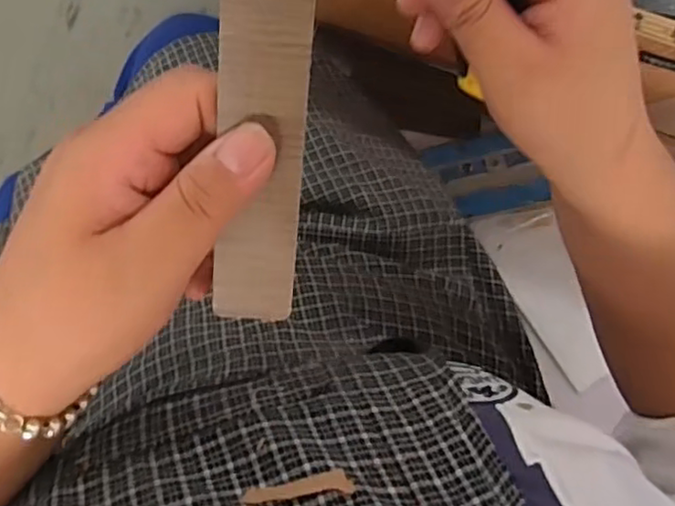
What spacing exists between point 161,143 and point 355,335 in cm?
24.3

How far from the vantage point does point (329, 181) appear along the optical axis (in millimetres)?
489

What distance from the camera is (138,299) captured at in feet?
0.639

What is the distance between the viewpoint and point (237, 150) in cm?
19.3

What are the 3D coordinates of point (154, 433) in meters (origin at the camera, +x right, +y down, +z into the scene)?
(-0.074, 0.069, 0.274)

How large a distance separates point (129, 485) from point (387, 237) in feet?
0.896

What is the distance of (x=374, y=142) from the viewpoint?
1.747 ft

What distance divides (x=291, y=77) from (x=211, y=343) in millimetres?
247

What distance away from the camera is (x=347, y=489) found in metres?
0.244

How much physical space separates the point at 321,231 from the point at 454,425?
0.776 feet

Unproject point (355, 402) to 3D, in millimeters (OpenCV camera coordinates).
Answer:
(7, 58, 279)

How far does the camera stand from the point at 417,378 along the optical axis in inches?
11.41

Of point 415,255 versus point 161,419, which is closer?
point 161,419

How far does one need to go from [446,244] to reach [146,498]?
30.4 centimetres

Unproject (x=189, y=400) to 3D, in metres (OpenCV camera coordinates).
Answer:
(-0.064, 0.060, 0.290)

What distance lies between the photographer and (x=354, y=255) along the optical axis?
0.464 metres

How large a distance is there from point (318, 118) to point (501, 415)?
31.7 cm

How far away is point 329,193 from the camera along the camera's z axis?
48.4cm

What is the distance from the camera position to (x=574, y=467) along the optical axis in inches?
10.26
